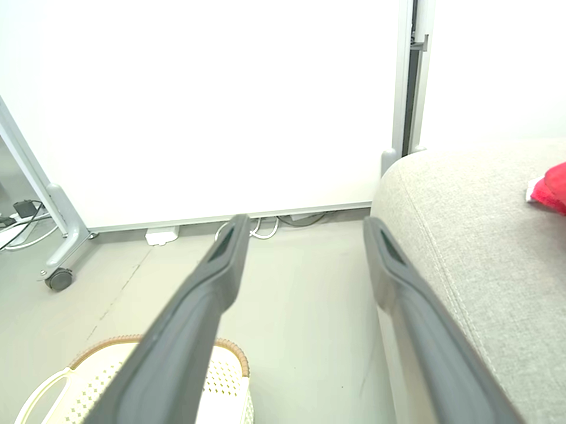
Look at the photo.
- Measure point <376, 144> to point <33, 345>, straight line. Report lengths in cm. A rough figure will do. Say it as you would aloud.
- ninety-six centimetres
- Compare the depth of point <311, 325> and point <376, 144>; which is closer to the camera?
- point <311, 325>
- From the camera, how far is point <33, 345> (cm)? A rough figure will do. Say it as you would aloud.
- sixty-nine centimetres
